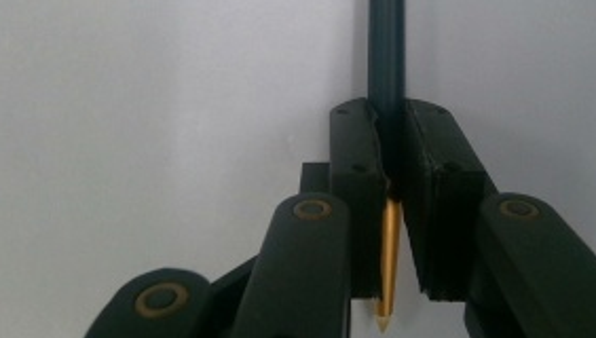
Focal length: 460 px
Input: What's the range from the camera to the dark pencil at (385, 9), in cm?
Output: 9.6
Input: What's the range from the camera to the spot at (89, 98), in cm?
Output: 11.1
Input: What's the range from the camera to the spot at (91, 5), in cm?
Output: 10.5
Input: What's the range from the camera to the spot at (480, 229), in cm?
Output: 6.6
